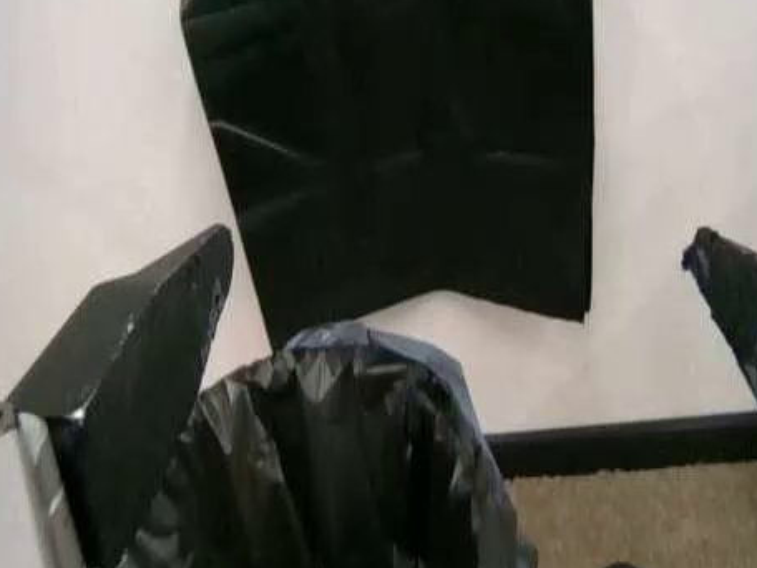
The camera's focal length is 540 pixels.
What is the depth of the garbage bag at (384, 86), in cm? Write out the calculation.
Actual size ≈ 29.5 cm
Endpoints: (200, 88), (592, 84)
Size in the image = √((592 - 200)² + (88 - 84)²) = 392 px
Depth = focal length · actual size / size in the image = 540 · 29.5 / 392 = 40.6 cm
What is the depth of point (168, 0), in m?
0.439
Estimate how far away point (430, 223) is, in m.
0.470
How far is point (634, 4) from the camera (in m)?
0.413
